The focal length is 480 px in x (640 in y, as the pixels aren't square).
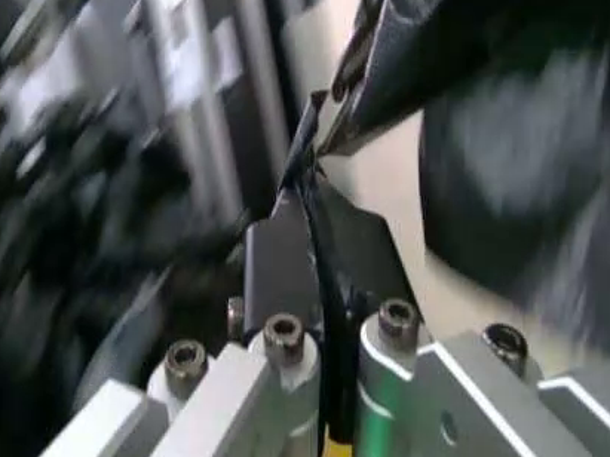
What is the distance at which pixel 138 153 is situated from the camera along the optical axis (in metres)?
0.965

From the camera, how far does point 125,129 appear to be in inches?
38.57

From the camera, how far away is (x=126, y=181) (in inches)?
36.64

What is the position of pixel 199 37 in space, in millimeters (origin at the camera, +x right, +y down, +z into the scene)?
(-255, -345, 1133)

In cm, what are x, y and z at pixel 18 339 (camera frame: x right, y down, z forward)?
(-45.3, 13.2, 72.4)

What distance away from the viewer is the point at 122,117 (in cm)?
99.2

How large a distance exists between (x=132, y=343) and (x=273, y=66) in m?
0.761

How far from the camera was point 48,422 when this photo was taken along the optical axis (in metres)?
0.724

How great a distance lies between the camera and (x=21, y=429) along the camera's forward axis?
729mm

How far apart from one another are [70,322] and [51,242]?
126 mm

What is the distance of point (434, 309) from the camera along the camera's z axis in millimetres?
688

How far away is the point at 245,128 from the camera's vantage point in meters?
1.185

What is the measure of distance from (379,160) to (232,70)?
1.871 feet

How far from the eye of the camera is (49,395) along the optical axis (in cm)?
72.6

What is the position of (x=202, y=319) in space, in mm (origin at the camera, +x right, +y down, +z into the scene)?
(-134, 89, 623)

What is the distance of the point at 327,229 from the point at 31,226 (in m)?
0.823
